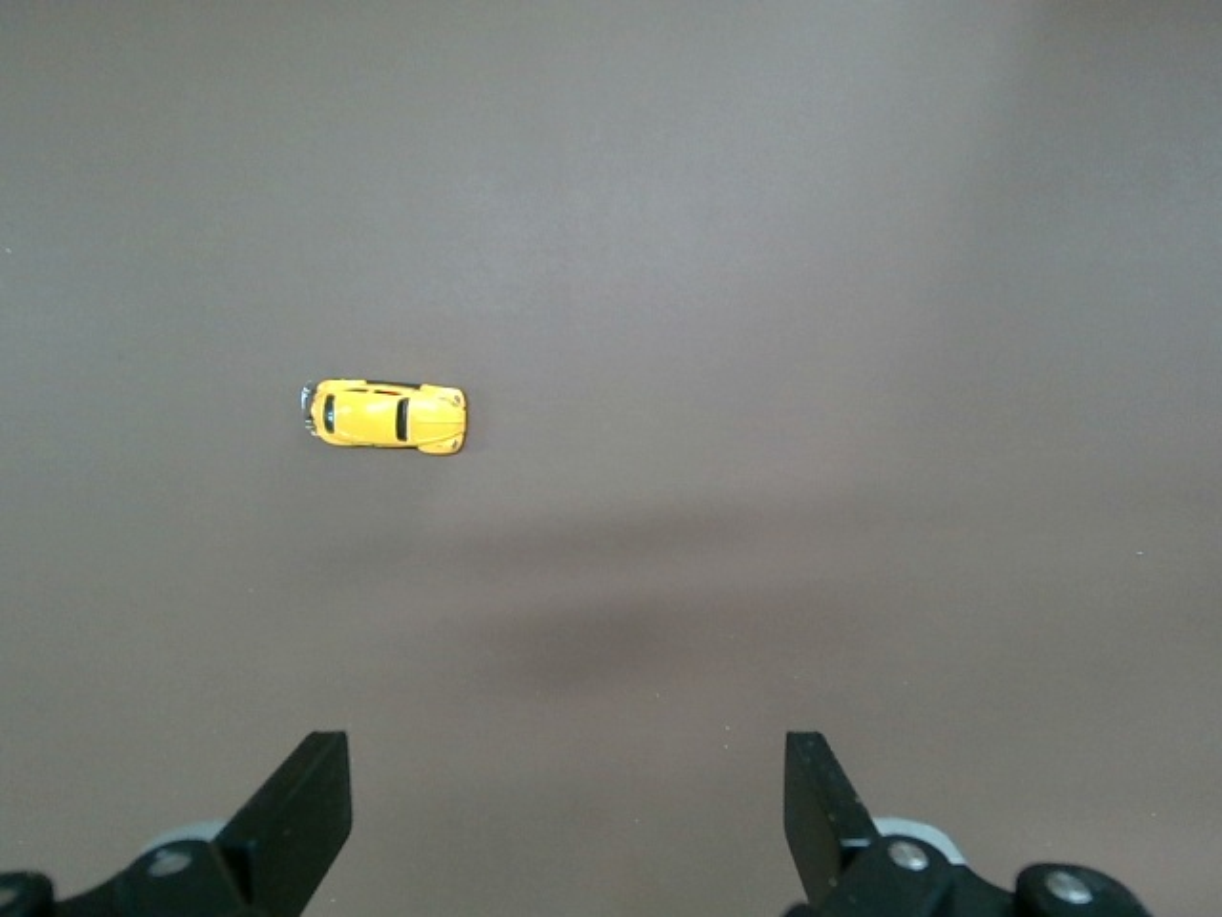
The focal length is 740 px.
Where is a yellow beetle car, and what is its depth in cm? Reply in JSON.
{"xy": [350, 411], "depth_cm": 50.3}
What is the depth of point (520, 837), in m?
0.59
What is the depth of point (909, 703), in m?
0.58
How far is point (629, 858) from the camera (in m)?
0.59
